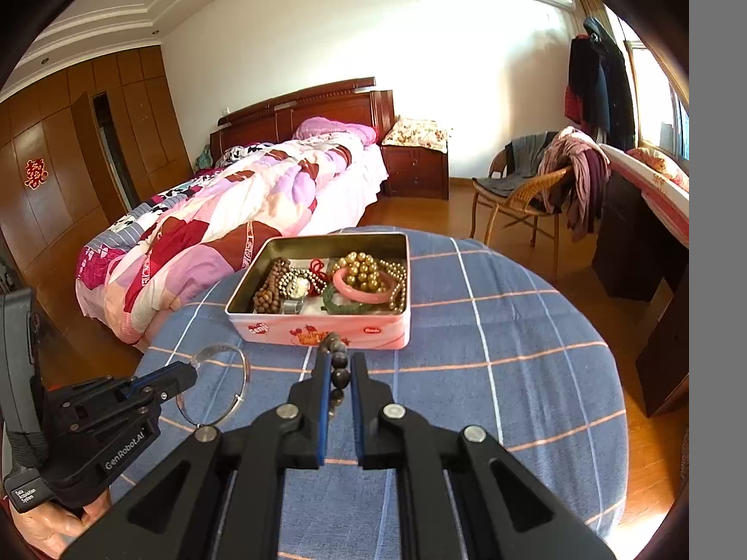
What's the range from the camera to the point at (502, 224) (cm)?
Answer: 147.2 centimetres
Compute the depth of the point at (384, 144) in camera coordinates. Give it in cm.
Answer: 179.5 centimetres
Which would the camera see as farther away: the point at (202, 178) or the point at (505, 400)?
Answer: the point at (202, 178)
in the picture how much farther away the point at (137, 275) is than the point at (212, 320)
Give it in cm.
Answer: 39.1 centimetres
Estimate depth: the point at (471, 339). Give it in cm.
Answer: 24.1 centimetres
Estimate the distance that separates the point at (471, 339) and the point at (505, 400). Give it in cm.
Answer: 7.6 centimetres
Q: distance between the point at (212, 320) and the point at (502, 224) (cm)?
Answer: 179.0 centimetres
